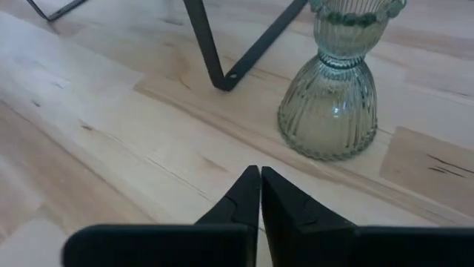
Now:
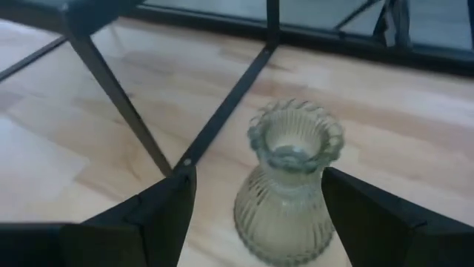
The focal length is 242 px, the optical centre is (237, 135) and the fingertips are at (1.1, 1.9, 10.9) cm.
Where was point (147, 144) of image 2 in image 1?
[204, 45]
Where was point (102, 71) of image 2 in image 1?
out of view
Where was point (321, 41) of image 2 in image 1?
out of view
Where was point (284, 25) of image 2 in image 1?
out of view
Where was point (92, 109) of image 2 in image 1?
[145, 35]
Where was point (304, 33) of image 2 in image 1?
out of view
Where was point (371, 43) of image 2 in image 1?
out of view
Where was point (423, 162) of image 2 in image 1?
out of view
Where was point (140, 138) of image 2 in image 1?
[199, 39]
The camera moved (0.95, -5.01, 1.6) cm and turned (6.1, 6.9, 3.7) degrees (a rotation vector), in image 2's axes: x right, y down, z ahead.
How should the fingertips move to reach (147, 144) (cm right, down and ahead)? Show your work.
In image 1: (204, 45)
Lens distortion: small
With the camera's turn undone = (204, 45) rotated by (-6.1, -6.9, -3.7) degrees = (170, 75)
Parallax in y = 75 − 144 = -69 px
Pixels from centre = 75 − 135 = -60 px
Depth = (focal length × move down − pixels from centre × move ahead) ÷ parallax = (242 × (-5.01) − (-60) × 1.6) ÷ (-69) = (-1212.42 − (-96)) ÷ (-69) = -1116.42 ÷ (-69) = 16.2 cm
Right of the camera = (x − centre x) × depth ÷ focal length = (147 − 237) × 16.2 ÷ 242 = -6.0 cm
Down from the camera = (y − centre y) × depth ÷ focal length = (144 − 135) × 16.2 ÷ 242 = 0.6 cm
Offset = (right, down, depth) − fingertips = (-6.0, 0.6, 16.2) − (1.1, 1.9, 10.9) = (-7.1, -1.3, 5.3) cm
Between the fingers? no
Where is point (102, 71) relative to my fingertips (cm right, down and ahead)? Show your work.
In image 1: out of view, so can't triangulate
Depth ≈ 10.7 cm
Right of the camera = (x − centre x) × depth ÷ focal length = (102 − 237) × 10.7 ÷ 242 = -6.0 cm
Down from the camera = (y − centre y) × depth ÷ focal length = (71 − 135) × 10.7 ÷ 242 = -2.8 cm
Offset = (right, down, depth) − fingertips = (-6.0, -2.8, 10.7) − (1.1, 1.9, 10.9) = (-7.1, -4.7, -0.2) cm
Between the fingers? no
